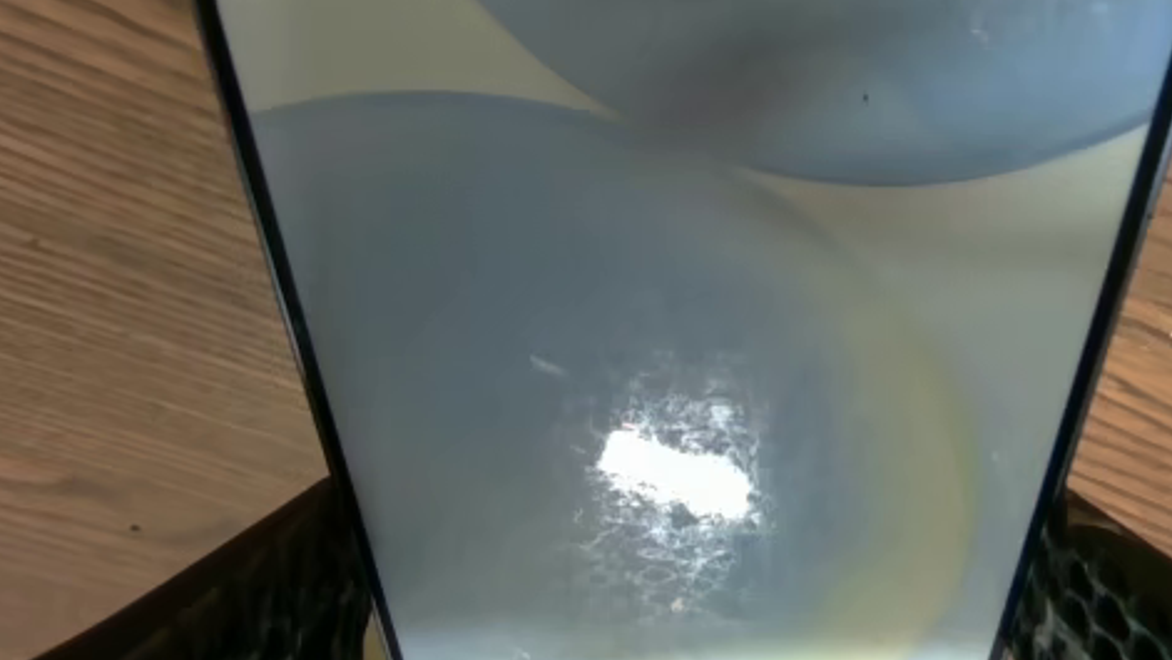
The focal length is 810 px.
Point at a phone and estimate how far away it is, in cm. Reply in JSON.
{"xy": [700, 140], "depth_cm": 6.4}
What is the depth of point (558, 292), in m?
0.07
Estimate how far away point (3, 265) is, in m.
0.17
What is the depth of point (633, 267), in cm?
7.0
